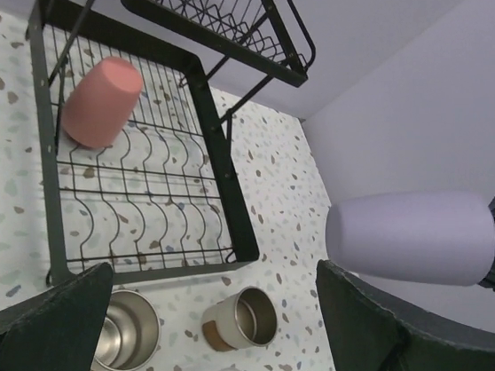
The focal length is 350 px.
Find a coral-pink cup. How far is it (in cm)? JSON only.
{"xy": [97, 109], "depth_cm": 41.4}
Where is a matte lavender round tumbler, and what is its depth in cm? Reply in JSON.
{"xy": [416, 237], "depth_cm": 25.0}
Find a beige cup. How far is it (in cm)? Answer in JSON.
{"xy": [226, 317], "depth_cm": 44.1}
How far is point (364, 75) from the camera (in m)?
0.903
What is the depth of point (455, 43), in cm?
75.8
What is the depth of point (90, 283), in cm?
12.4
